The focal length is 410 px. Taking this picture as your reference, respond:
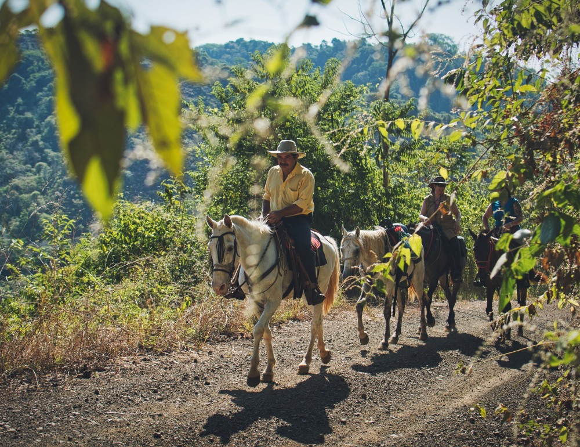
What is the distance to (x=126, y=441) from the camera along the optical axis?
3113mm

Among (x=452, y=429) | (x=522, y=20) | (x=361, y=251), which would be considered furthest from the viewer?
(x=361, y=251)

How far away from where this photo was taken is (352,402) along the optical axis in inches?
157

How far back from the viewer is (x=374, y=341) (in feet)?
21.0

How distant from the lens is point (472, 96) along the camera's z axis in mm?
2518

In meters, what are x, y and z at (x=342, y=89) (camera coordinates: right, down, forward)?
(1.62, -4.15, 12.72)

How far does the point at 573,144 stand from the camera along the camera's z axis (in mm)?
1758

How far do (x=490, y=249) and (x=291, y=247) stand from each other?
3627 mm

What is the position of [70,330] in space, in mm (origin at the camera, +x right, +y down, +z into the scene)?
(-2698, 1315, 5059)

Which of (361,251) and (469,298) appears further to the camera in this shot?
(469,298)

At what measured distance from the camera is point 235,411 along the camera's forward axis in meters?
3.70

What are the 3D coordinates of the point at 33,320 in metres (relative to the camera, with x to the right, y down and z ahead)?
(-3.06, 1.16, 4.92)

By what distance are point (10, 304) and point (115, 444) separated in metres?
3.48

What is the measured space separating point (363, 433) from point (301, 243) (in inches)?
79.7

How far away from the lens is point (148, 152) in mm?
397

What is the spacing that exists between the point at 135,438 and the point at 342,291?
5.73m

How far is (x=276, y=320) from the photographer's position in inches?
287

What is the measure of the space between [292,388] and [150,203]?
358 inches

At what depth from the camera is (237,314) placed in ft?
22.3

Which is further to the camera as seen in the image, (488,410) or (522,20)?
(488,410)

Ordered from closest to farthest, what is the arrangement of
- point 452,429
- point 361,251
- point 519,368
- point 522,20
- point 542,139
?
point 542,139, point 522,20, point 452,429, point 519,368, point 361,251

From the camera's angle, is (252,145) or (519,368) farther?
(252,145)

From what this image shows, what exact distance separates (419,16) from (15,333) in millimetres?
5066
